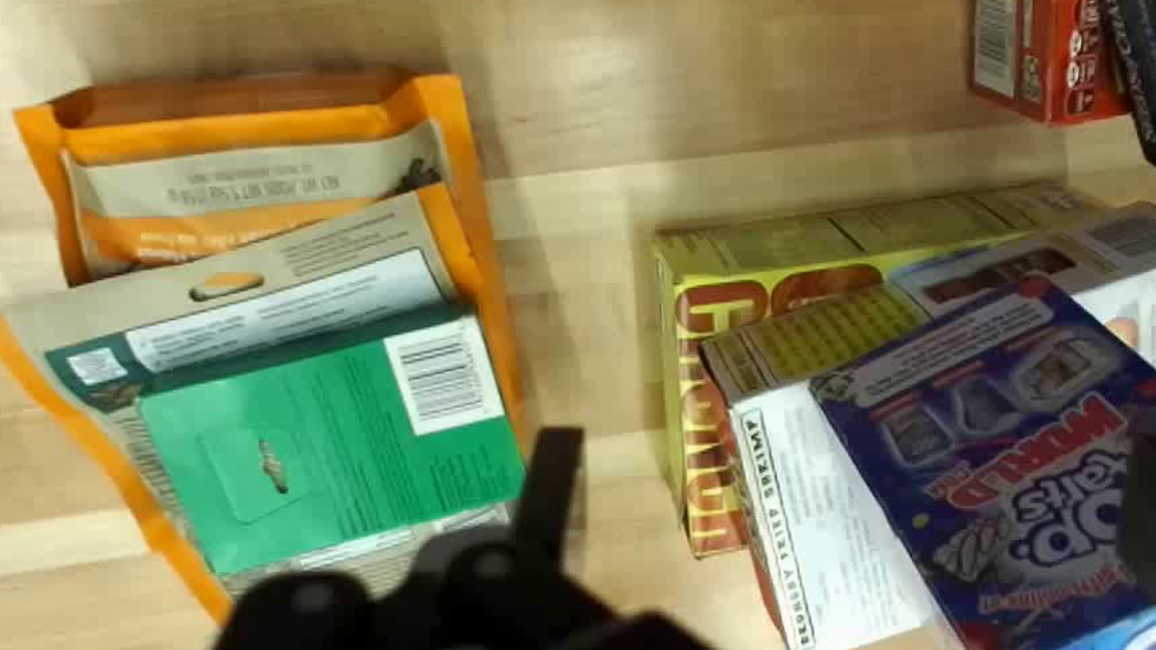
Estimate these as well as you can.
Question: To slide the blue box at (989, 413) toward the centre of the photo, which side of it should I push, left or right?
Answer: right

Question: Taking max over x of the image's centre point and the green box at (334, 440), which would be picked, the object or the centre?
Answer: the centre

